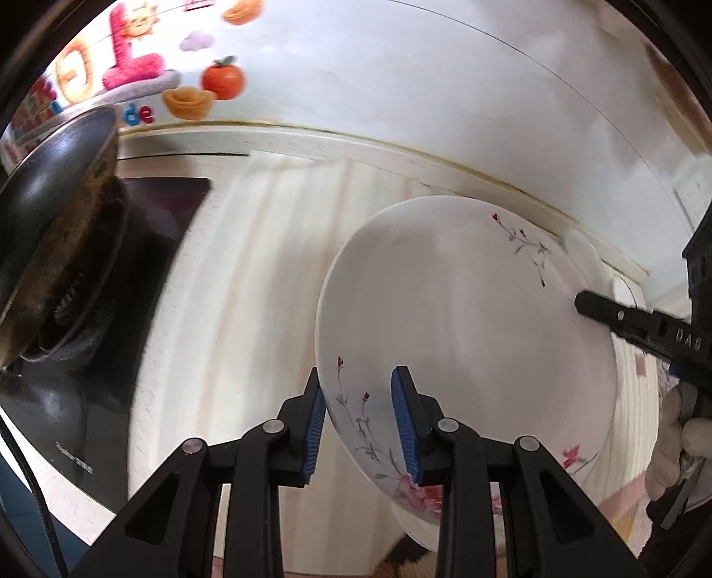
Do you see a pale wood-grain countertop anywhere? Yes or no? Yes
